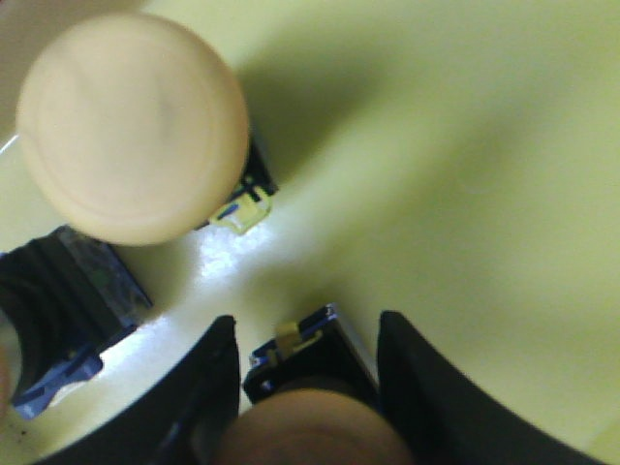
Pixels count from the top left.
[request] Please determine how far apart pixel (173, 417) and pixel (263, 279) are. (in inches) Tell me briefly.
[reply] The distance separating pixel (173, 417) and pixel (263, 279) is roughly 3.3in.
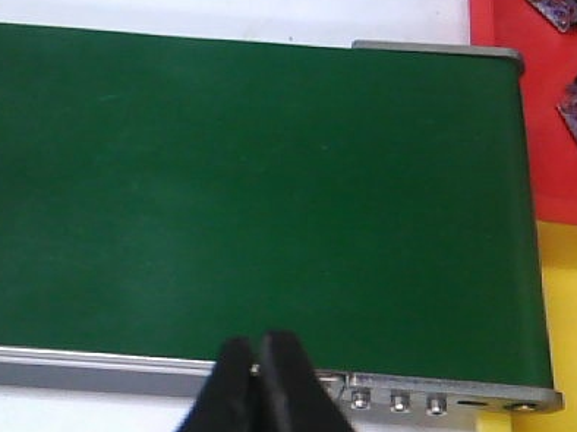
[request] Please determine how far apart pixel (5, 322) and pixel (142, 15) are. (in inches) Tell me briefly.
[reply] The distance separating pixel (5, 322) and pixel (142, 15) is roughly 8.5in.
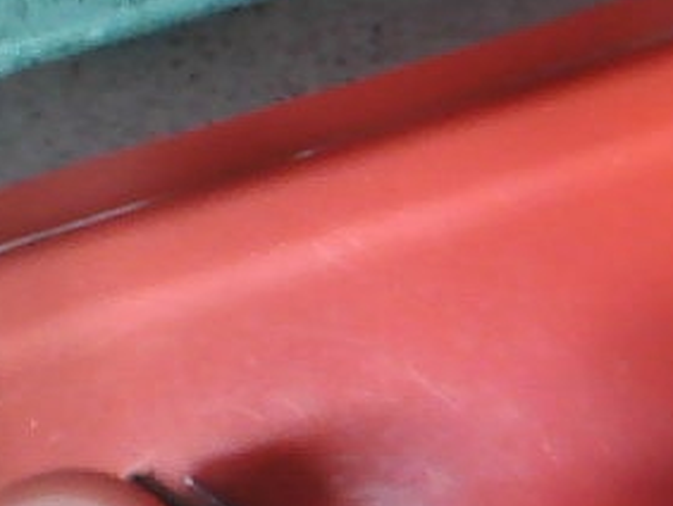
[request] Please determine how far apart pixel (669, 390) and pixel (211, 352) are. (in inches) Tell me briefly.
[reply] The distance separating pixel (669, 390) and pixel (211, 352) is roughly 3.8in.
